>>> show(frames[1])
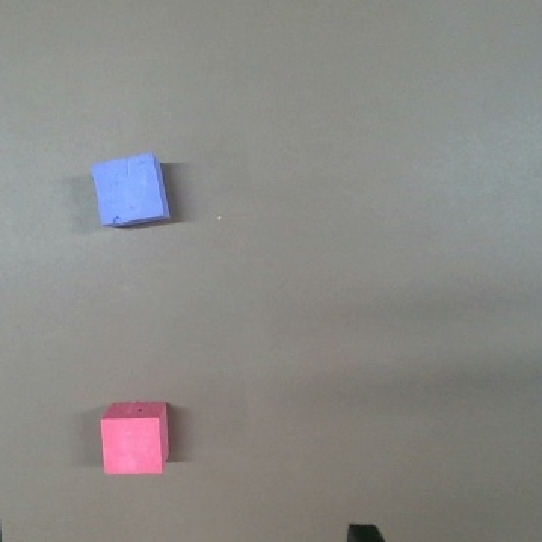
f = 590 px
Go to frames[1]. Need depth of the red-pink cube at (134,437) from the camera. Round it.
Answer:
59 centimeters
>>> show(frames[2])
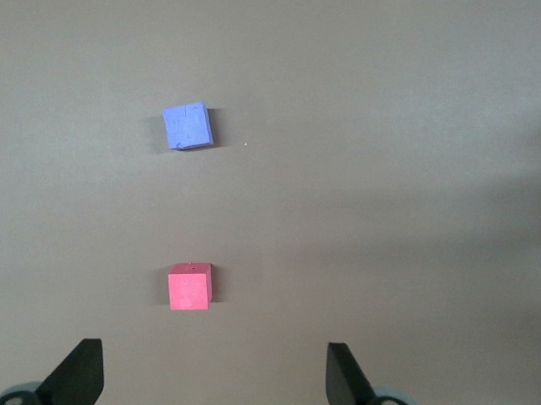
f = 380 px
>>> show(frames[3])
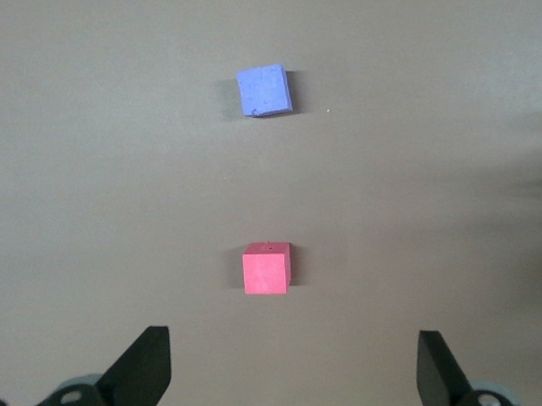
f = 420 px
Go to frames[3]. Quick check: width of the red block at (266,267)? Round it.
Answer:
7 centimeters
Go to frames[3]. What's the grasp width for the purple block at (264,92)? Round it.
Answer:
7 centimeters
